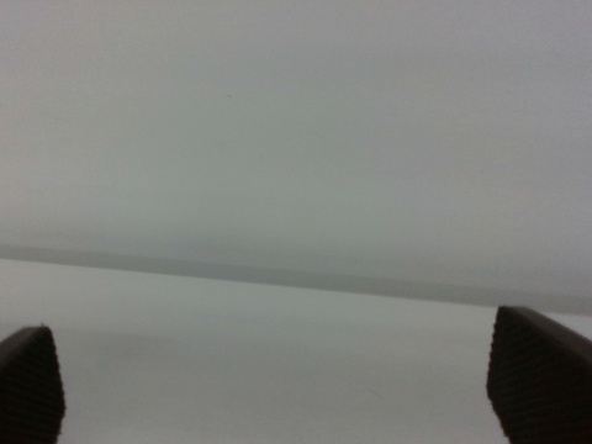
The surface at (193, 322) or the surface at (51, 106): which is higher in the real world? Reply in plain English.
Of the surface at (193, 322) and the surface at (51, 106), the surface at (51, 106) is higher.
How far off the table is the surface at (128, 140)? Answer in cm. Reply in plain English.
Measured up from the table, the surface at (128, 140) is at 13.9 centimeters.
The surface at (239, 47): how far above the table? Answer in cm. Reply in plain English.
The surface at (239, 47) is 24.8 centimeters above the table.
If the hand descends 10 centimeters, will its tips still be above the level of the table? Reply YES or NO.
YES
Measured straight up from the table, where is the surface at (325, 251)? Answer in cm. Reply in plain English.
Relative to the table, the height of the surface at (325, 251) is 1.8 centimeters.
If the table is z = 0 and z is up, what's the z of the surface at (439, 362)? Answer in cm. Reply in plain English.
Relative to the table, the height of the surface at (439, 362) is 0.0 centimeters.
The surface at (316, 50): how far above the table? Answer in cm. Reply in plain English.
Measured up from the table, the surface at (316, 50) is at 25.0 centimeters.
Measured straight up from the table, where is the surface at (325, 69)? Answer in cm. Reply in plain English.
Measured up from the table, the surface at (325, 69) is at 23.3 centimeters.
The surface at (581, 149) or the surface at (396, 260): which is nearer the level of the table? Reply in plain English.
Of the surface at (581, 149) and the surface at (396, 260), the surface at (396, 260) is lower.
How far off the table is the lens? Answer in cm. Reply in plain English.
The camera is 38.4 centimeters above the table.
